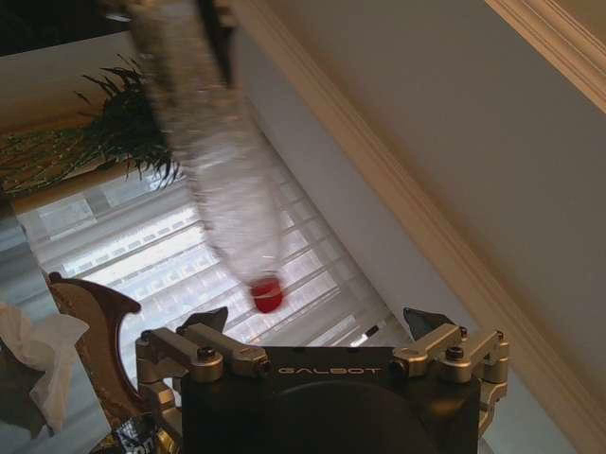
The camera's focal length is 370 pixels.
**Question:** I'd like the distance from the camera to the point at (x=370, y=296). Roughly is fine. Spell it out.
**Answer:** two hundred fifty-six centimetres

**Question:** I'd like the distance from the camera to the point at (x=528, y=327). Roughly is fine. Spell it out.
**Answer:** one hundred sixty-five centimetres

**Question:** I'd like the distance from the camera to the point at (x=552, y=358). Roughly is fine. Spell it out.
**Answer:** one hundred sixty-two centimetres

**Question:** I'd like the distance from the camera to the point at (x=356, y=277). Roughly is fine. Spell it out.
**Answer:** two hundred fifty-nine centimetres

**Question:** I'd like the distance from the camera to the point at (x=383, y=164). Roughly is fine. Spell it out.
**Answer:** one hundred ninety-three centimetres

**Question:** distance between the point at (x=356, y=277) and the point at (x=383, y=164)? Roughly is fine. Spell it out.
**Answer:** ninety-five centimetres

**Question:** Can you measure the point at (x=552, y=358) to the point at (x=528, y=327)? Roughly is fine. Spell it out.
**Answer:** sixteen centimetres

